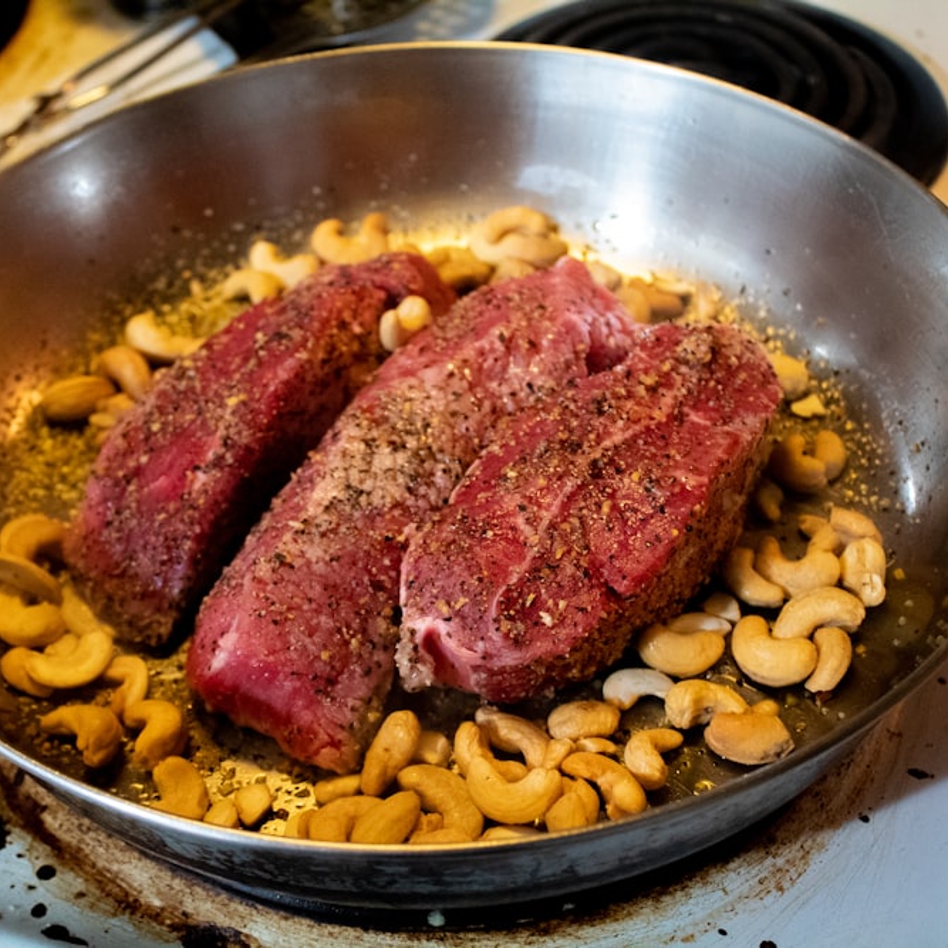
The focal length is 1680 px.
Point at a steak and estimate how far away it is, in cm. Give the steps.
Position in the image: (365, 508)
Edges: (233, 717), (566, 260)
Apparent size = sqrt((566 - 233)^2 + (717 - 260)^2) = 565 px
True size: about 12.5 cm
Depth = focal length * true size / apparent size = 1680 * 12.5 / 565 = 37.2 cm
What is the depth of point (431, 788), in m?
0.338
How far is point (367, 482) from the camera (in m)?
0.375
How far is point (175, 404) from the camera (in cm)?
40.0
